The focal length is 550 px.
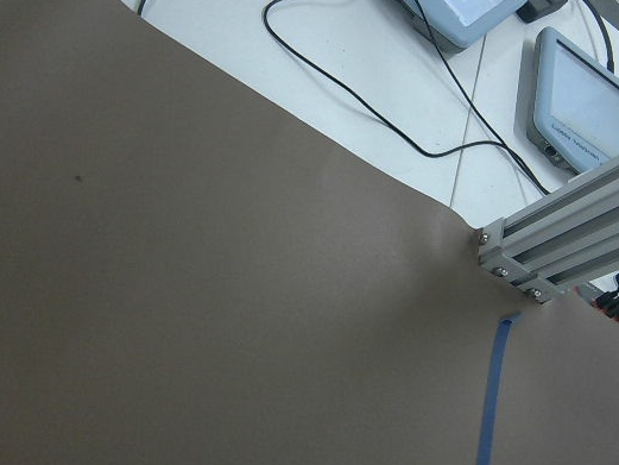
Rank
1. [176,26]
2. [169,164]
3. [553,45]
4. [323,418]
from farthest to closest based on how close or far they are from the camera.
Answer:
[553,45] > [176,26] > [169,164] > [323,418]

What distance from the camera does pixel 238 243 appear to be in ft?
1.021

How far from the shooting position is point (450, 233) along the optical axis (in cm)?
38.9

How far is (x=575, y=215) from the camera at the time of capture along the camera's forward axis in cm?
32.2

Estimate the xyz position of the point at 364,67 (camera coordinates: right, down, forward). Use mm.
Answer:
(58, -175, 582)

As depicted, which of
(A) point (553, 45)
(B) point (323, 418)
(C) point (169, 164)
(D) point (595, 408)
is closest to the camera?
(B) point (323, 418)

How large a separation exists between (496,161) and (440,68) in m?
0.128

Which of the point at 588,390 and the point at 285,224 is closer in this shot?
the point at 285,224

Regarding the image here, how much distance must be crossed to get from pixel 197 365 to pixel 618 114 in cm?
71.3

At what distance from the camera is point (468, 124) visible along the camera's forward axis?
24.72 inches

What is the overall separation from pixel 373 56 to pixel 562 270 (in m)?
0.331

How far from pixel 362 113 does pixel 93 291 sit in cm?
36.0

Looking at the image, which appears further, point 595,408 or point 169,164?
point 595,408

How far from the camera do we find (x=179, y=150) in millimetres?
318

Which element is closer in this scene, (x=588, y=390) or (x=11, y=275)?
(x=11, y=275)

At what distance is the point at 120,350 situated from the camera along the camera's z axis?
261mm

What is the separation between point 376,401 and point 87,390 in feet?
0.489

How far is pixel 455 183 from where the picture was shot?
1.895 feet

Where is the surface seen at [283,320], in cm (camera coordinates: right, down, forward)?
(-1.4, 4.8, 30.5)

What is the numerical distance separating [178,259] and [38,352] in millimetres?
77

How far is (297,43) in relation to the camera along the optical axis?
550mm

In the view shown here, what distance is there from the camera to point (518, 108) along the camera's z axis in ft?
2.260

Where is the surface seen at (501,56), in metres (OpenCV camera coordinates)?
(0.255, -0.233, 0.718)
